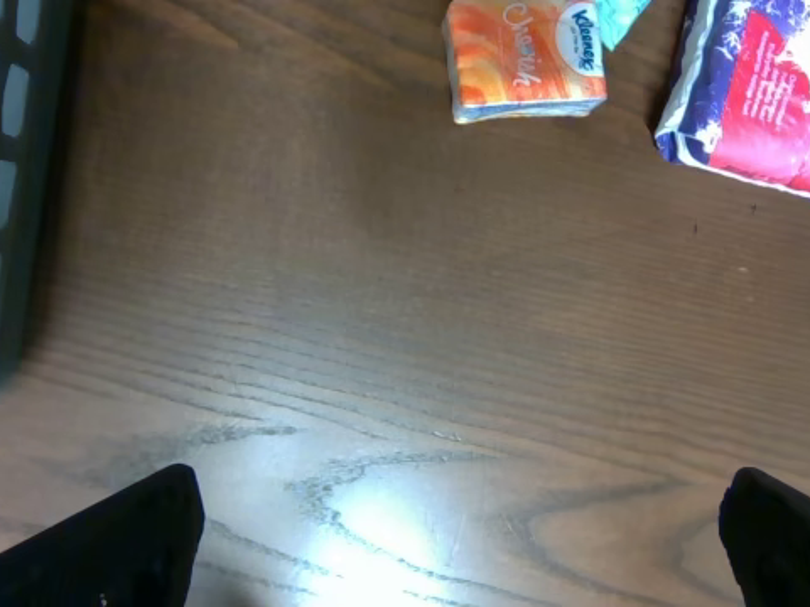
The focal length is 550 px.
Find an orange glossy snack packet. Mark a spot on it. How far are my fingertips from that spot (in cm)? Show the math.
Where the fingertips would meet: at (452, 498), depth ≈ 9.5 cm
Orange glossy snack packet: at (523, 44), depth ≈ 25.5 cm
Forward = object depth − fingertip depth = 25.5 − 9.5 = 16.0 cm
Right of the fingertips ≈ 3.2 cm
Down from the fingertips ≈ -15.5 cm
Distance = √(forward² + right² + down²) = √(16.0² + 3.2² + (-15.5)²) = 22.5 cm
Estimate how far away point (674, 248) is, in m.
0.31
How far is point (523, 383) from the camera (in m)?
0.30
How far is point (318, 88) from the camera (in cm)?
27.3
